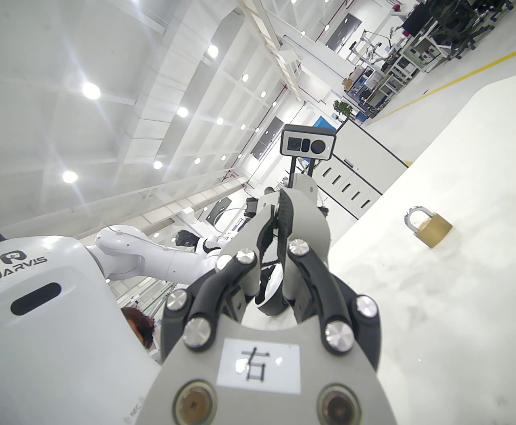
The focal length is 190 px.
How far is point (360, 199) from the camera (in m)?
1.935
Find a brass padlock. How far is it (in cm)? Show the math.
Pixel: (432, 230)
Edges: (416, 237), (434, 213)
Size in the image = √((434 - 416)² + (237 - 213)²) = 30 px
Actual size ≈ 4.3 cm
Distance = focal length × actual size / size in the image = 190 × 4.3 / 30 = 27.2 cm
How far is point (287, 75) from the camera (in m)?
5.364
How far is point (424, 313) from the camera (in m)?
0.221
